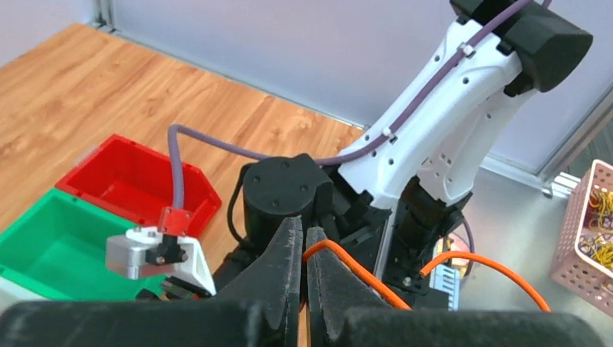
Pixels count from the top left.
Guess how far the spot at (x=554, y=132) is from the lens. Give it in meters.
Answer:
0.834 meters.
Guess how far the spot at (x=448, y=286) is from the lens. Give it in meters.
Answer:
0.659 meters.
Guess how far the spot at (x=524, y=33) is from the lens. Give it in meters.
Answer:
0.340 meters.
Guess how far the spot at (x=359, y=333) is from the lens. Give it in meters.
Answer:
0.035 meters.
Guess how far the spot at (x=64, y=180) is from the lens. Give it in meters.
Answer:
0.545 meters.
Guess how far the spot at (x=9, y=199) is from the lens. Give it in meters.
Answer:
0.598 meters.
